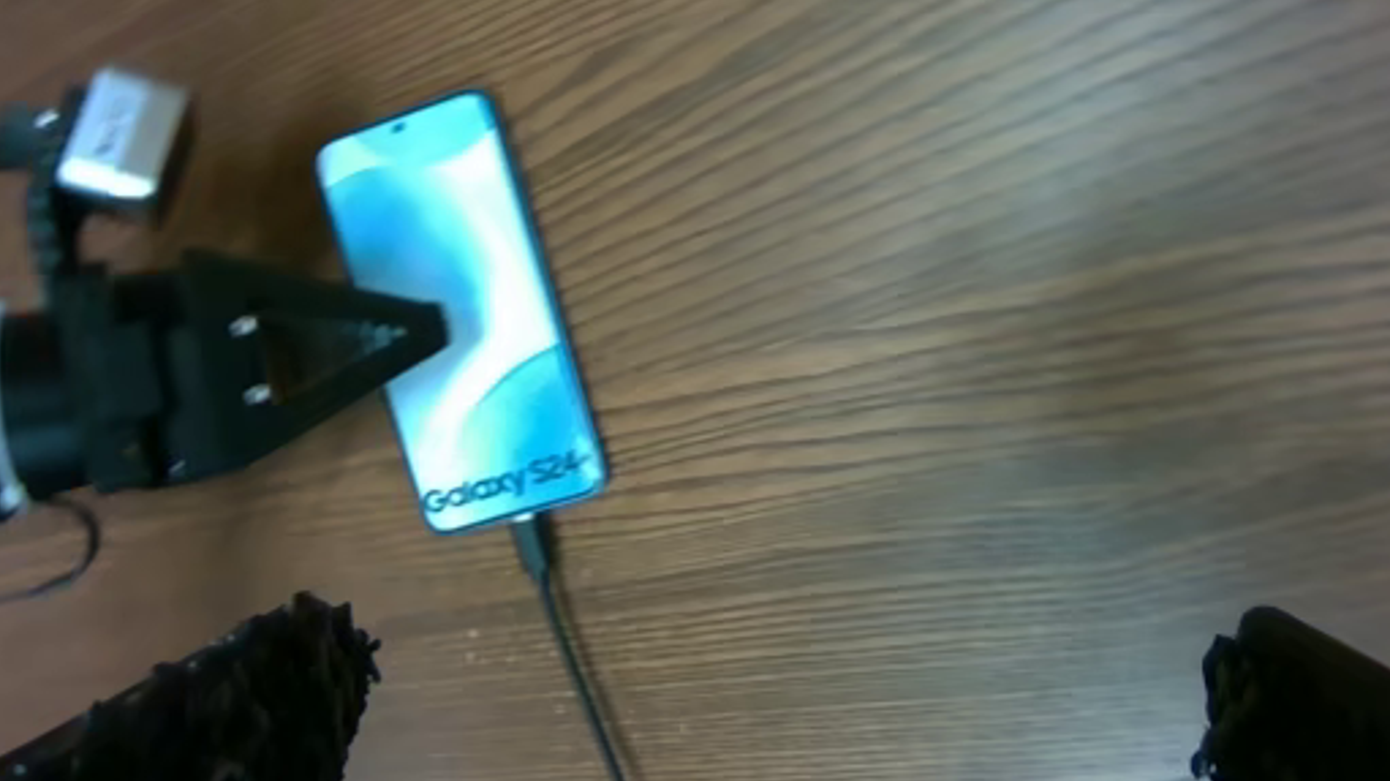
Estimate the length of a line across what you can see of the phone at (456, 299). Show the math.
Real size ≈ 16.0 cm
Opposite edges: (399, 114), (522, 512)
Size in pixels = √((522 − 399)² + (512 − 114)²) = 417 px
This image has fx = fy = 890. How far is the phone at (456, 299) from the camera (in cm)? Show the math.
Depth = focal length × real size ÷ size in pixels = 890 × 16.0 ÷ 417 = 34.1 cm
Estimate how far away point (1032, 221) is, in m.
0.278
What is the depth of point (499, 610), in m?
0.360
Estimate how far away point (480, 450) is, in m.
0.343
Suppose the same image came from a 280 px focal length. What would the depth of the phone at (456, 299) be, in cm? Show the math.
Depth = focal length × real size ÷ size in pixels = 280 × 16.0 ÷ 417 = 10.7 cm
